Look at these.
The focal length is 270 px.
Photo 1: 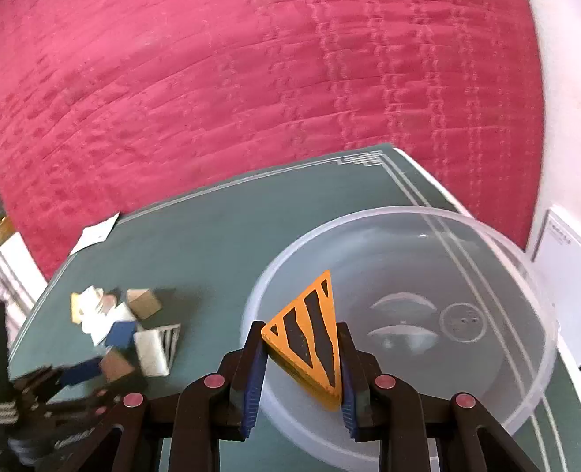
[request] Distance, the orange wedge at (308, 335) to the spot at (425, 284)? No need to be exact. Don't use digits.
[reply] one hundred fifty-five millimetres
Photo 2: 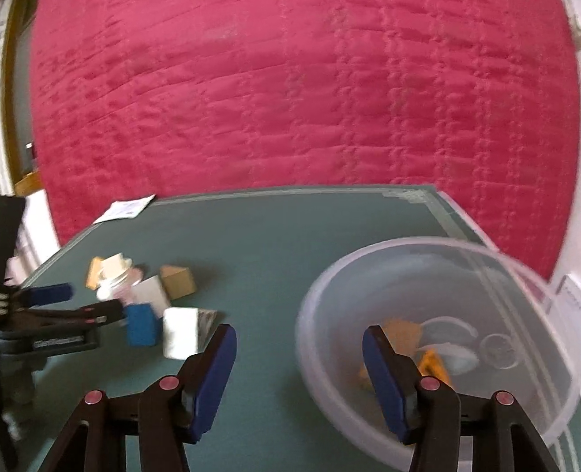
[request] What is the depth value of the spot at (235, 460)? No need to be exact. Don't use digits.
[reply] one hundred seventeen millimetres
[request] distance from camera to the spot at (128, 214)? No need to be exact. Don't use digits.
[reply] five hundred thirty-nine millimetres
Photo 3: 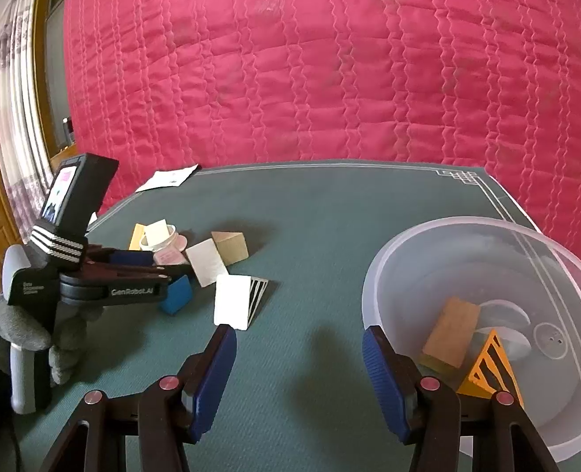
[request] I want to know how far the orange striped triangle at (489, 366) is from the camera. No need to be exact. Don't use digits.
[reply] one hundred three millimetres
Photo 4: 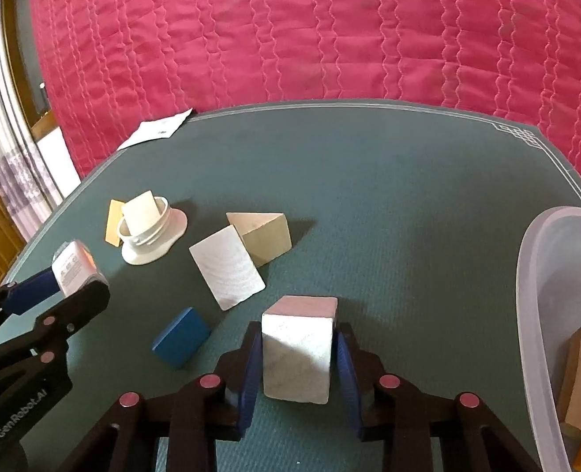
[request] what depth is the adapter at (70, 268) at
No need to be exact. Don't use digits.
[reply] one hundred twenty-seven millimetres
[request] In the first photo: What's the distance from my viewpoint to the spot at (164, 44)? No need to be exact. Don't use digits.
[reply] four hundred one millimetres
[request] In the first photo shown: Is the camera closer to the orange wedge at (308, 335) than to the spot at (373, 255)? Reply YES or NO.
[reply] YES
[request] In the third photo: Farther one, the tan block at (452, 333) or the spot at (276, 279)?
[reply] the spot at (276, 279)
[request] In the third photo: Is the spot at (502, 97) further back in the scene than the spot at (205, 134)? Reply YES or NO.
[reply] NO
